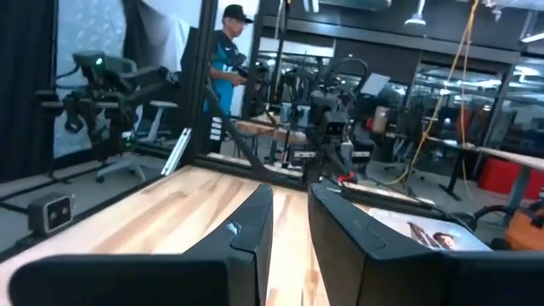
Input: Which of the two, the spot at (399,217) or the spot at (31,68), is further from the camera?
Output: spot at (31,68)
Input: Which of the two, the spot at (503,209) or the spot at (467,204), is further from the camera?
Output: spot at (467,204)
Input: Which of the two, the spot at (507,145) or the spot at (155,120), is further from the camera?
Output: spot at (507,145)
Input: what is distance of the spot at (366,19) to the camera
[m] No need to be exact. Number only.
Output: 3.8
